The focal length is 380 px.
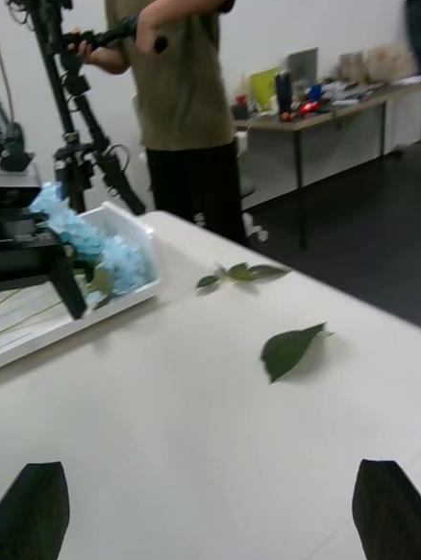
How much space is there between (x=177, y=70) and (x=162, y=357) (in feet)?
3.038

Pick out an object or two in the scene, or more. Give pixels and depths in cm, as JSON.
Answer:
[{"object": "blue flowers", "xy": [97, 246], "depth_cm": 64.3}]

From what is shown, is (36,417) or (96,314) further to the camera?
(96,314)

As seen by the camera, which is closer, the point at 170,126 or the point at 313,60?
the point at 170,126

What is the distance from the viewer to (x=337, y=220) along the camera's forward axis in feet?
7.889

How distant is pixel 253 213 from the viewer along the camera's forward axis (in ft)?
9.032

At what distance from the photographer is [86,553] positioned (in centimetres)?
31.2

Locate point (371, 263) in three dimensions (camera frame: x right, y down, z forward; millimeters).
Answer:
(809, -82, 1915)

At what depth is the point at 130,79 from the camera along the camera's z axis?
2.049 meters

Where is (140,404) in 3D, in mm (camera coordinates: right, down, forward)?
(-83, 150, 447)

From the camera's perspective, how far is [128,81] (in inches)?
80.65

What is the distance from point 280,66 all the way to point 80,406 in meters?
2.554

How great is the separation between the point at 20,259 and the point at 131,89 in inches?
80.35

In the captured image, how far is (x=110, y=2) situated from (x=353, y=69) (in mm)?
1893

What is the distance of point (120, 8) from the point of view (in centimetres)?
112.7

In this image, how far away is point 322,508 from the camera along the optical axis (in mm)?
314

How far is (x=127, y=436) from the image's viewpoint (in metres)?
0.410

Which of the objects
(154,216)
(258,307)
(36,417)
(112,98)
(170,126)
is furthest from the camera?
(112,98)
